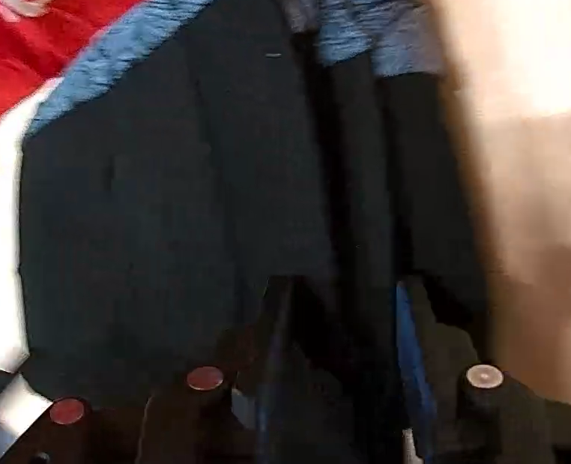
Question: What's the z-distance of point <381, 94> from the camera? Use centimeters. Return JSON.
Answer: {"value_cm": 14}

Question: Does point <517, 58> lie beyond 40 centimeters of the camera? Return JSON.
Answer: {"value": false}

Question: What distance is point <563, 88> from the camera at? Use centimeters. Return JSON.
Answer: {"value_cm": 14}

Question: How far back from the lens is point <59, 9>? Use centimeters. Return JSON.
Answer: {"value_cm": 30}

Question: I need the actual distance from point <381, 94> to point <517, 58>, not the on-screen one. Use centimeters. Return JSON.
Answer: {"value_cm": 6}

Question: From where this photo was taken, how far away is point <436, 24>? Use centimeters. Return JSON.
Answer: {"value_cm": 17}

